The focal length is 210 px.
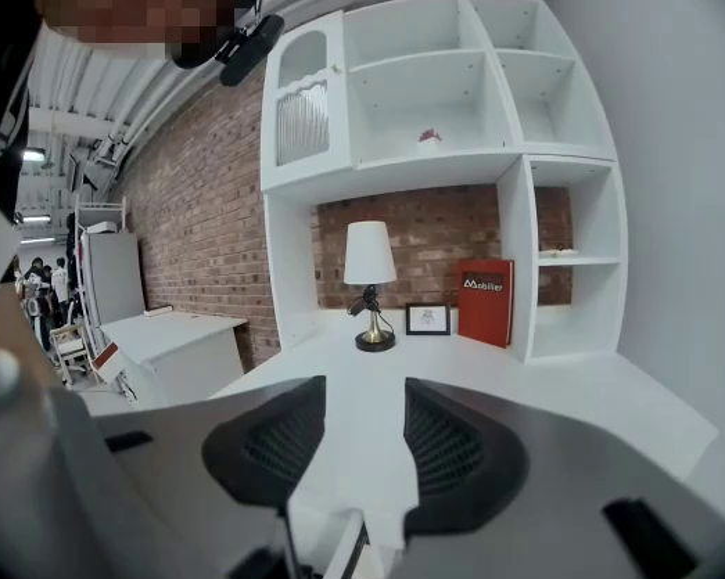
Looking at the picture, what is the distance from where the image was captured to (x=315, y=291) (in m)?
0.85

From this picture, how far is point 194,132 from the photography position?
107.3 cm

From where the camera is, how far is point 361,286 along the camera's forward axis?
0.87 meters

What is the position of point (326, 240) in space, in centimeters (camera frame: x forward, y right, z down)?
(87.8, -15.6, -21.1)

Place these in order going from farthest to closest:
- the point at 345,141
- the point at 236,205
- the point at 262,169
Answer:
the point at 236,205
the point at 262,169
the point at 345,141

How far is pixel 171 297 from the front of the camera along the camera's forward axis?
1439 millimetres

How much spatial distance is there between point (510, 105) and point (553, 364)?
65.1 centimetres

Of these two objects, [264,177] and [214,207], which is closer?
[264,177]

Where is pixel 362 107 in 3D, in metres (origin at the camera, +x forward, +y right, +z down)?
(0.542, -0.002, -0.589)

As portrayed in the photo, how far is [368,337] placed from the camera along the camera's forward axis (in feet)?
2.16

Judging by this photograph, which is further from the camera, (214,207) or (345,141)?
(214,207)

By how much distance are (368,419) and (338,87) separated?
0.79 metres

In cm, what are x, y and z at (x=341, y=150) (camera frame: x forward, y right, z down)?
(46.0, -5.3, -34.8)

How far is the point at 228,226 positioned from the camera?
1.06m

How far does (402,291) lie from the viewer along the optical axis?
32.21 inches

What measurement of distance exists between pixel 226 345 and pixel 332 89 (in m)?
1.21

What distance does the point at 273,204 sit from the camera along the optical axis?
0.60 m

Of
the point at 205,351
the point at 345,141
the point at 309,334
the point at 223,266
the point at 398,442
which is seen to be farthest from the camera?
the point at 223,266

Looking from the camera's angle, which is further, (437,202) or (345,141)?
(437,202)

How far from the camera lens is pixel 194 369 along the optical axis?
809 mm

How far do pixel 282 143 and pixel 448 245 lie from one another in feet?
2.15

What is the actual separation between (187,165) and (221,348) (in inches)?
52.97

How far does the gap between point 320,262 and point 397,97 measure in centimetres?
70.9
